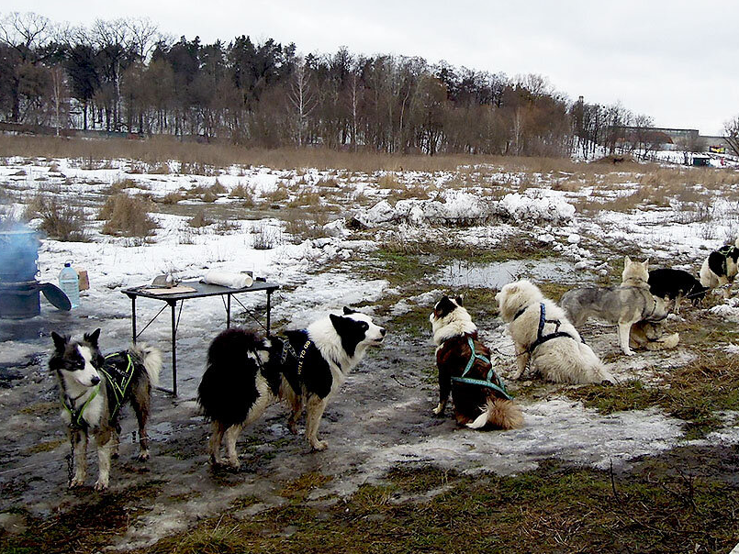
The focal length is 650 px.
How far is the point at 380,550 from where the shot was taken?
3.37m

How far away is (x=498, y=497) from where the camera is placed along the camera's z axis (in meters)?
3.91

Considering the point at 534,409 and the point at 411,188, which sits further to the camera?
the point at 411,188

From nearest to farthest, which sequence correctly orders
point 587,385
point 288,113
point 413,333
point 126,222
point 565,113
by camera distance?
point 587,385, point 413,333, point 126,222, point 288,113, point 565,113

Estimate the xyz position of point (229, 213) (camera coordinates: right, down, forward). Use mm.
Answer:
(-4189, -1928, 19821)

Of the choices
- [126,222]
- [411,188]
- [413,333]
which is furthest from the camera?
[411,188]

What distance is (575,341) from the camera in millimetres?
6302

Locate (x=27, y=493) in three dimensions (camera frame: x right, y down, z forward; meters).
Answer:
(-2.15, 1.36, 4.31)

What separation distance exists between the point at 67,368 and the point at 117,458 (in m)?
0.95

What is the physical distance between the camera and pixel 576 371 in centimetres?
616

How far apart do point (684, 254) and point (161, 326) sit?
37.7ft

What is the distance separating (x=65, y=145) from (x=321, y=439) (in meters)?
39.8

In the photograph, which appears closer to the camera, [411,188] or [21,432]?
[21,432]

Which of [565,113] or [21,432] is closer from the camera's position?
[21,432]

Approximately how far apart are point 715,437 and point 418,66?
72.7m

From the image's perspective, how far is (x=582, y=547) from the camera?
326cm

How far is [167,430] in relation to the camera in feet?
17.7

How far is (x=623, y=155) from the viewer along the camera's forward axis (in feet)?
252

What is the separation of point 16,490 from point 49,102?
7709 cm

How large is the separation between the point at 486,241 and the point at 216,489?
11723 mm

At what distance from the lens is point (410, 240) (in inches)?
567

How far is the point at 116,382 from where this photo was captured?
181 inches

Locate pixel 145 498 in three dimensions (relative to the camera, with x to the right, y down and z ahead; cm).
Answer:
(-139, 138, 421)
